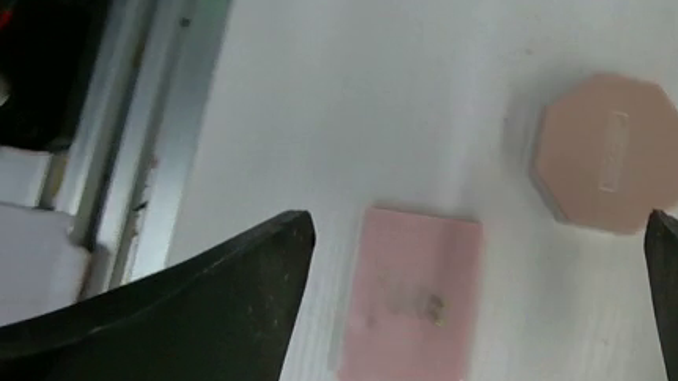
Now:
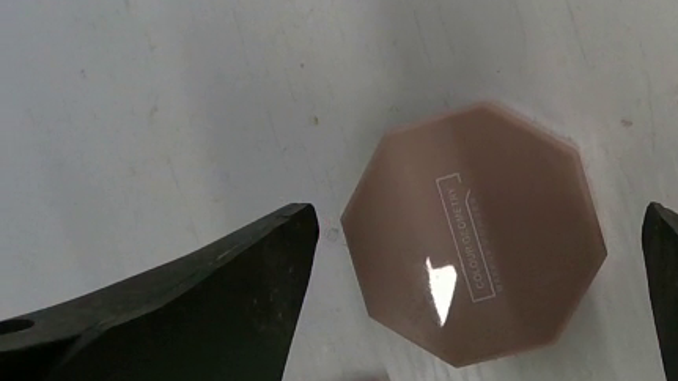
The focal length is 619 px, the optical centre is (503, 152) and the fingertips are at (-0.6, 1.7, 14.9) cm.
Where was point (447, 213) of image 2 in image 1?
[609, 131]
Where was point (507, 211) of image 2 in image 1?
[642, 146]
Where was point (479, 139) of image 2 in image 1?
[646, 101]
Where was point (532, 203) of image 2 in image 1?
[658, 149]
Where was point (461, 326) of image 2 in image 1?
[582, 198]
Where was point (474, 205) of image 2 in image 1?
[626, 135]
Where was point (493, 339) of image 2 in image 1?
[595, 216]
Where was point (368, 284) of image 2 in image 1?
[540, 142]
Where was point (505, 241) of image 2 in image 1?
[633, 162]
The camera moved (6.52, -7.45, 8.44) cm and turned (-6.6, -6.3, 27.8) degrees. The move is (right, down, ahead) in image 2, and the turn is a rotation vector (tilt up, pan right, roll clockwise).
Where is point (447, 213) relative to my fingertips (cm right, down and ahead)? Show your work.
In image 1: (609, 131)
Lens distortion: small
With the camera's turn undone = (609, 131) rotated by (6.6, 6.3, -27.8) degrees = (640, -5)
Shift in y = -5 - 213 = -218 px
Pixels from centre = -5 - 152 = -157 px
Depth = (focal length * move down - pixels from centre * move ahead) / shift = (619 * (-7.45) - (-157) * 8.44) / (-218) = (-4611.55 - (-1325.08)) / (-218) = -3286.47 / (-218) = 15.1 cm
Right of the camera = (x - centre x) * depth / focal length = (447 - 503) * 15.1 / 619 = -1.4 cm
Down from the camera = (y - centre y) * depth / focal length = (213 - 152) * 15.1 / 619 = 1.5 cm
Offset = (right, down, depth) - fingertips = (-1.4, 1.5, 15.1) - (-0.6, 1.7, 14.9) = (-0.8, -0.2, 0.2) cm
Between the fingers? yes
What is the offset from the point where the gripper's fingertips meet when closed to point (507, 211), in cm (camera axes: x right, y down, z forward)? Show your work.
In image 1: (642, 146)
Lens distortion: small
With the camera's turn undone = (642, 146) rotated by (6.6, 6.3, -27.8) degrees = (678, -8)
Shift in y = -8 - 211 = -219 px
Pixels from centre = -8 - 152 = -160 px
Depth = (focal length * move down - pixels from centre * move ahead) / shift = (619 * (-7.45) - (-160) * 8.44) / (-219) = (-4611.55 - (-1350.4)) / (-219) = -3261.15 / (-219) = 14.9 cm
Right of the camera = (x - centre x) * depth / focal length = (507 - 503) * 14.9 / 619 = 0.1 cm
Down from the camera = (y - centre y) * depth / focal length = (211 - 152) * 14.9 / 619 = 1.4 cm
Offset = (right, down, depth) - fingertips = (0.1, 1.4, 14.9) - (-0.6, 1.7, 14.9) = (0.7, -0.3, 0.0) cm
Between the fingers? yes
